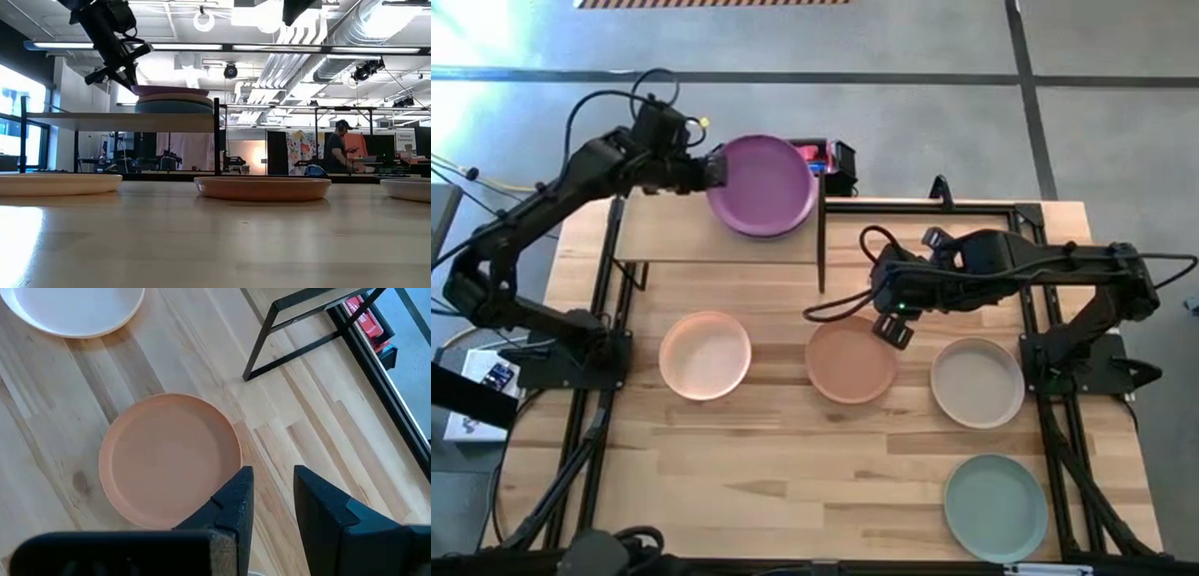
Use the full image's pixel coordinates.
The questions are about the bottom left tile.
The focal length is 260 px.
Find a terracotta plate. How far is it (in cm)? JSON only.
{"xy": [170, 461], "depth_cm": 36.7}
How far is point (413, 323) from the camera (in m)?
1.609
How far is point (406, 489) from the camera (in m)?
0.441
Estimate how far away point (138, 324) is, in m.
0.391
